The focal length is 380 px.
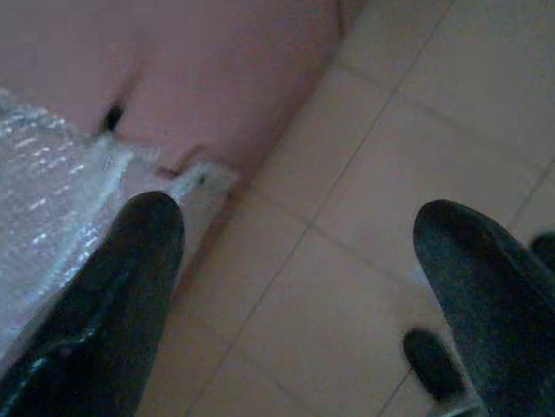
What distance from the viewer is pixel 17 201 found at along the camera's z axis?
26.4 cm

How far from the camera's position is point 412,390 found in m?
0.66

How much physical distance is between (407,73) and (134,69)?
0.57 m

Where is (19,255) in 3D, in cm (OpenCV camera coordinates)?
(-19.5, 3.5, 28.8)

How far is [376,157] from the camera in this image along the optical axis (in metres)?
0.71

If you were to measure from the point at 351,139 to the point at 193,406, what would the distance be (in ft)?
2.03

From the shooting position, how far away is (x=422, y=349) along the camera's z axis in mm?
650

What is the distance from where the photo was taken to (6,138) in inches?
9.28

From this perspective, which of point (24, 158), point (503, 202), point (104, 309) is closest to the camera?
point (104, 309)

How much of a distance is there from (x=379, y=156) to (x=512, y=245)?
2.182 feet

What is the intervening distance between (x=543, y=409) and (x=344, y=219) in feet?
2.18

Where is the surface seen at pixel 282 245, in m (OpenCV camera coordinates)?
(0.009, 0.073, 0.747)

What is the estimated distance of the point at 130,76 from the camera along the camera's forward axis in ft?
0.96

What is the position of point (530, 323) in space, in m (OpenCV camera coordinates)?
(0.042, 0.019, 0.062)

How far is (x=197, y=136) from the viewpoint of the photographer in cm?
42.6

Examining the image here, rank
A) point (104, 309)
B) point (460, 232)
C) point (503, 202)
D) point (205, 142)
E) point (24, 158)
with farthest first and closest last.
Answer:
1. point (503, 202)
2. point (205, 142)
3. point (24, 158)
4. point (460, 232)
5. point (104, 309)

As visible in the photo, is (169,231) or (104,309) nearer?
(104,309)

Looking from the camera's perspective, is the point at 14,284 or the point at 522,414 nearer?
the point at 522,414

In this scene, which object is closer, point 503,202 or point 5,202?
point 5,202

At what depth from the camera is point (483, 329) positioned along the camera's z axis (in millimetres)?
74

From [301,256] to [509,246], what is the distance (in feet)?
2.19

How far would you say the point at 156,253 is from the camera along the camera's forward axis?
80mm
